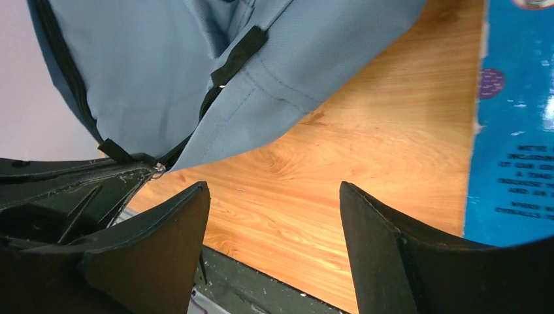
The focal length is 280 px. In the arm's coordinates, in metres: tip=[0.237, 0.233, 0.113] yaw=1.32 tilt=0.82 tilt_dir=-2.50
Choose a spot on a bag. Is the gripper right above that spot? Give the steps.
Bag: pixel (189, 78)
Spot straight below the gripper: (351, 139)
Error right in the image: about -0.120 m
Error up in the image: about 0.044 m
Image right, in the arm's axes = (cos(yaw), sin(yaw)) = (cos(1.32), sin(1.32)) = (0.248, 0.969)
Image up, in the arm's axes = (-sin(yaw), cos(yaw)) = (-0.969, 0.248)
Move = error right * image right + error up * image up = -0.120 * (0.248, 0.969) + 0.044 * (-0.969, 0.248) = (-0.072, -0.105) m
Target = tip + move = (0.237, 0.233) + (-0.072, -0.105) = (0.165, 0.128) m
Distance to move = sqrt((-0.072)^2 + (-0.105)^2) = 0.127 m
Lined up (within 0.02 m)? 0.127 >= 0.02, so no
